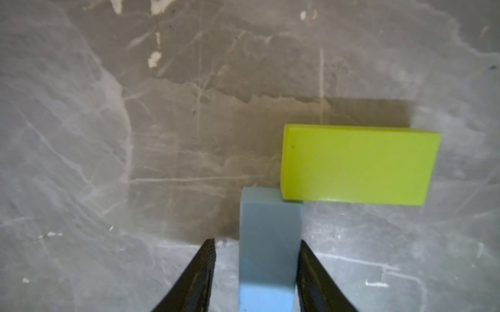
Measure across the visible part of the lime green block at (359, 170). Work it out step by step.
True size ≈ 3.1 cm
Endpoints: (358, 202), (361, 127)
Size in the image = √((361 - 358)² + (202 - 127)²) = 75 px
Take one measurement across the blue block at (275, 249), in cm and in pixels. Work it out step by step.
True size ≈ 2.8 cm
Endpoints: (239, 249), (299, 250)
Size in the image = √((299 - 239)² + (250 - 249)²) = 60 px
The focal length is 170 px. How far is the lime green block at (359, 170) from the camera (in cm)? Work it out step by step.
Distance = focal length × true size / size in the image = 170 × 3.1 / 75 = 7.0 cm
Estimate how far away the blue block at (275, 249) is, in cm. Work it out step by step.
Distance = focal length × true size / size in the image = 170 × 2.8 / 60 = 7.9 cm
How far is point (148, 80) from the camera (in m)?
0.08
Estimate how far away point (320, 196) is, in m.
0.08
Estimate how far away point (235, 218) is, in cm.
9.7
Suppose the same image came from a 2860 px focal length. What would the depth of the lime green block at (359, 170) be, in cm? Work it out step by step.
Distance = focal length × true size / size in the image = 2860 × 3.1 / 75 = 118.2 cm
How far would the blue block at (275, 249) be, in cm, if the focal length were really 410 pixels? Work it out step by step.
Distance = focal length × true size / size in the image = 410 × 2.8 / 60 = 19.1 cm
